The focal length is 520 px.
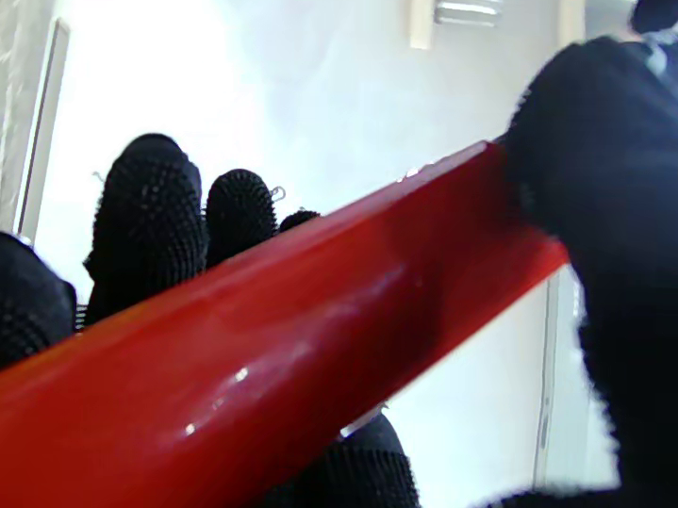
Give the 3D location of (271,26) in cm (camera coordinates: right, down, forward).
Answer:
(-9.1, -30.0, 66.9)

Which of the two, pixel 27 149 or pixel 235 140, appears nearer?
pixel 27 149

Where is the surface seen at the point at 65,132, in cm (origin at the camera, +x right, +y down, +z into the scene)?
(-33.0, -14.8, 57.5)

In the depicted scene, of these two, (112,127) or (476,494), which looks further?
(476,494)

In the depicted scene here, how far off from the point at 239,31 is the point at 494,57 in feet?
1.175

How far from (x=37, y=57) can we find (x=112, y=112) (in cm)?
13.7

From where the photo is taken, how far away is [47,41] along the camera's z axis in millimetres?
492

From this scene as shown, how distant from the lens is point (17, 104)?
424 millimetres

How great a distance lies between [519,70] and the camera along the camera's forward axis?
772 millimetres

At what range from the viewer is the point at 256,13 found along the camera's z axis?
26.20 inches

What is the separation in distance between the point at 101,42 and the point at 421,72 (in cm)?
42.4

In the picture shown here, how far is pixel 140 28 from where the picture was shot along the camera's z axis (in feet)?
2.022

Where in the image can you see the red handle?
(225, 383)

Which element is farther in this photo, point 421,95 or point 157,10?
point 421,95

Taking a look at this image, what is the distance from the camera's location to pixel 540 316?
0.725 metres

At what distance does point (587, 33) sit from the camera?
2.658 ft

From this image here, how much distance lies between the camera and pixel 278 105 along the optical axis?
26.04 inches

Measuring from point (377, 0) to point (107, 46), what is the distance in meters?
0.368
